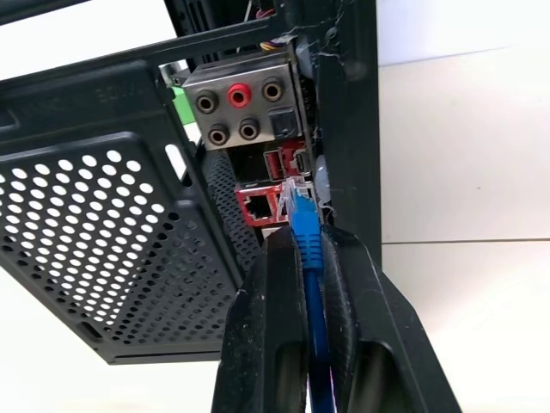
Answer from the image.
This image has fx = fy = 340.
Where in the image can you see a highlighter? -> No highlighter in view, so I can't say.
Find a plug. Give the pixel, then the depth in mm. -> x=296, y=202, 106 millimeters
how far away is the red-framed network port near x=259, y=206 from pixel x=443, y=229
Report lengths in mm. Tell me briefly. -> Just about 165 millimeters.
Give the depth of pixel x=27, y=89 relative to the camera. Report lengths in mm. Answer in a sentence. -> It's roughly 109 millimeters from the lens.
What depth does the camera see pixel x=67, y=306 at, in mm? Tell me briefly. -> Somewhere near 189 millimeters.
